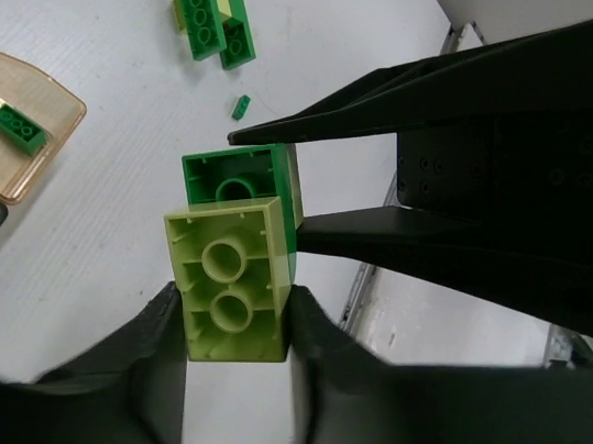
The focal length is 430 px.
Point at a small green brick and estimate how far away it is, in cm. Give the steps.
Position in the image: (7, 120)
Opposite edges: (10, 138), (28, 117)
Size in pixels = √((28 − 10)² + (138 − 117)²) = 28 px
Physical size ≈ 1.9 cm
Depth = focal length × physical size ÷ size in pixels = 430 × 1.9 ÷ 28 = 29.2 cm
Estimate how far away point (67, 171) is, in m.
0.323
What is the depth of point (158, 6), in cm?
38.0
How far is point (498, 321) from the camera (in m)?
0.704
